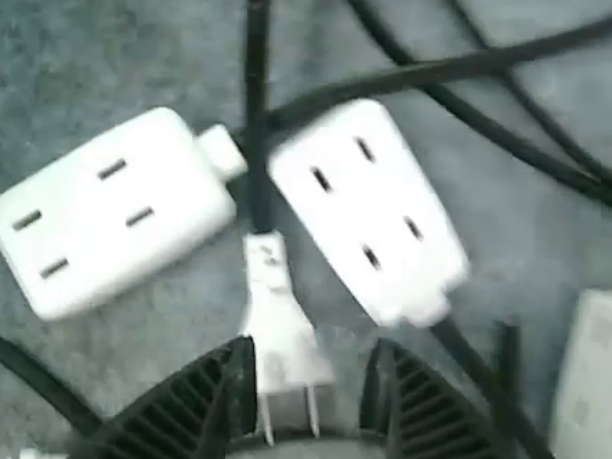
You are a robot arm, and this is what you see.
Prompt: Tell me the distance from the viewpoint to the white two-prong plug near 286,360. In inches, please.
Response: The white two-prong plug near 286,360 has a depth from the camera of 6.1 inches.

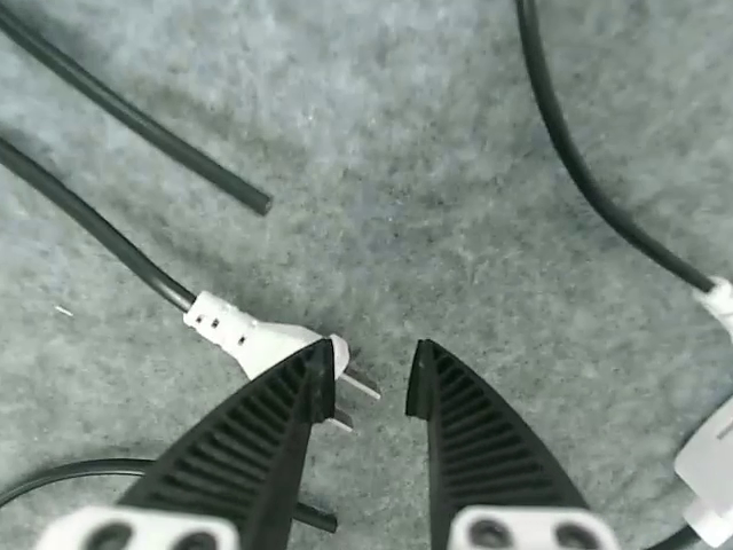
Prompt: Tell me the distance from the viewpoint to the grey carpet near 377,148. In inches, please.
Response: The grey carpet near 377,148 has a depth from the camera of 5.1 inches.

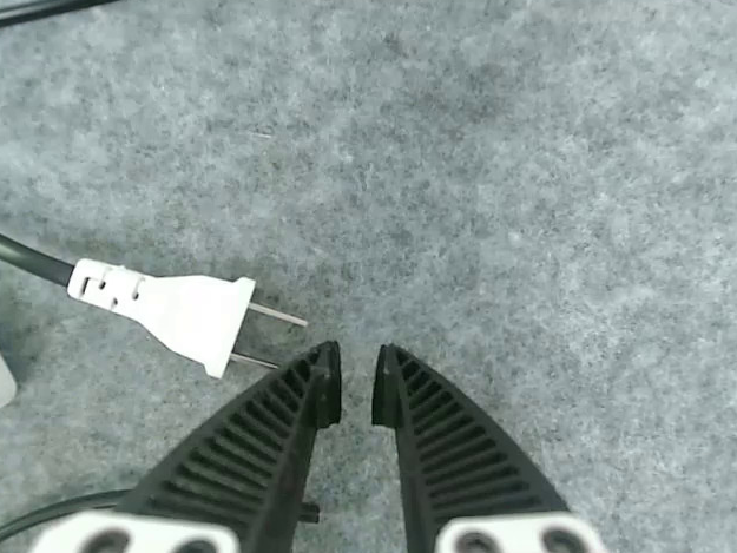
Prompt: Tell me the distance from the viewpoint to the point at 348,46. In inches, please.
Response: The point at 348,46 has a depth from the camera of 5.7 inches.

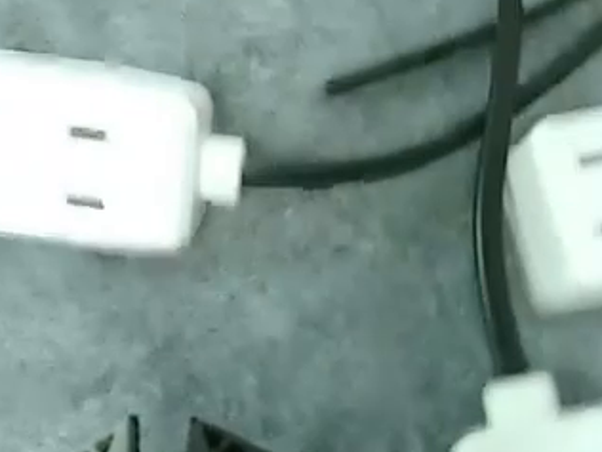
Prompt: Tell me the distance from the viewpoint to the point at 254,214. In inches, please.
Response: The point at 254,214 has a depth from the camera of 6.6 inches.

